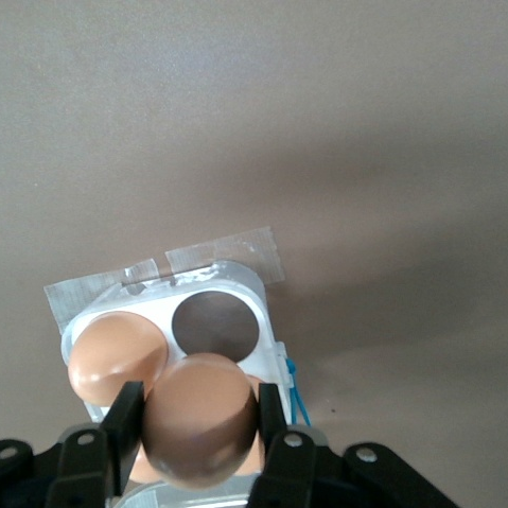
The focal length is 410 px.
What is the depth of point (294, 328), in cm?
22.9
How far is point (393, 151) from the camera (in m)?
0.195
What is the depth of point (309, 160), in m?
0.200
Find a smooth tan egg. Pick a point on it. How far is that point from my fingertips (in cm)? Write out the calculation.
Where the fingertips would meet: at (202, 405), depth ~ 16.4 cm
Smooth tan egg: at (122, 347), depth ~ 18.2 cm
Ahead = object depth - fingertip depth = 18.2 - 16.4 = 1.8 cm
Right of the fingertips ~ -3.7 cm
Down from the fingertips ~ -1.9 cm
Straight-line distance = sqrt(ahead**2 + right**2 + down**2) = sqrt(1.8**2 + (-3.7)**2 + (-1.9)**2) = 4.5 cm
